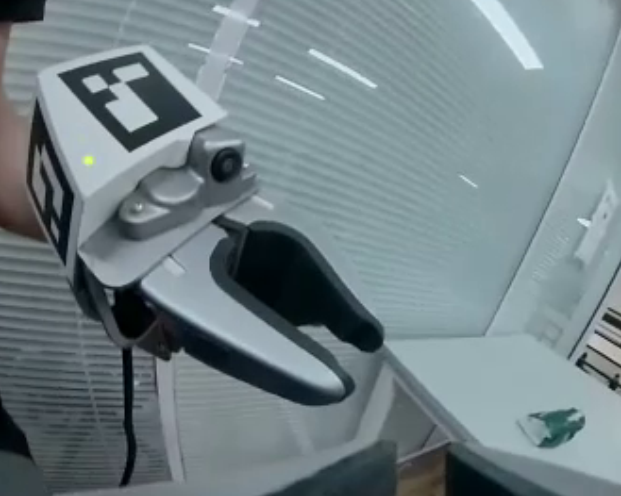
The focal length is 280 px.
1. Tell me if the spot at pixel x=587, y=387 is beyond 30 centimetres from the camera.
yes
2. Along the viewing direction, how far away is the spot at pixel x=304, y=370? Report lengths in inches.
4.5 inches or so.
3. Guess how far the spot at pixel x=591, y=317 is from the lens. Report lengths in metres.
It's roughly 1.820 metres from the lens.
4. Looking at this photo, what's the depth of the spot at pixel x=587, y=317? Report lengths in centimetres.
The spot at pixel x=587, y=317 sits about 176.1 centimetres away.
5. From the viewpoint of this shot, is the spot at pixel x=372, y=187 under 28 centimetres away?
no
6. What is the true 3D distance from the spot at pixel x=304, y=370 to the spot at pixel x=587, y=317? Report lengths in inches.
Estimated: 121.3 inches.
